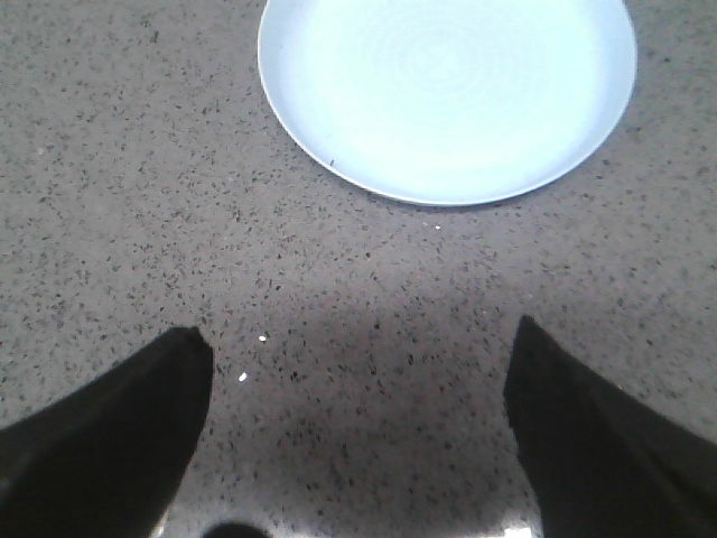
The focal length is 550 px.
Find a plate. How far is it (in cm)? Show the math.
Position in the image: (446, 101)
Edges: (270, 103), (626, 103)
Span in the image = 626 - 270 = 356 px
True span ≈ 16.6 cm
Depth = focal length × true span / span in the image = 550 × 16.6 / 356 = 25.6 cm
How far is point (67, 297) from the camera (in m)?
0.252
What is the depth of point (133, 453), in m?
0.083
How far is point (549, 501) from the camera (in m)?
0.092
